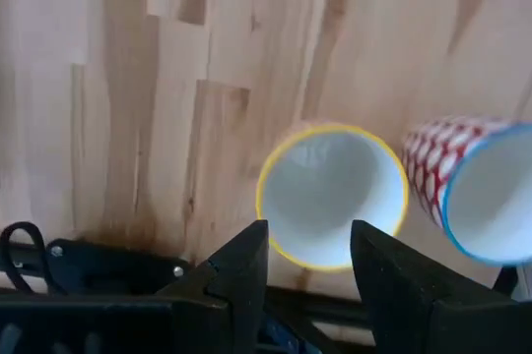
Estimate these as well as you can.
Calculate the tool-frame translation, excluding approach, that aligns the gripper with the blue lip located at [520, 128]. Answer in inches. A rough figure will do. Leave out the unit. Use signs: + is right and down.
4, -1
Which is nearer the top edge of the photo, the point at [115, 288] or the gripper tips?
the gripper tips
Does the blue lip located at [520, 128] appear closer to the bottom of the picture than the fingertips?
no
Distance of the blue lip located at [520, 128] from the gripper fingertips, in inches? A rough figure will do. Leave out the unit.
5
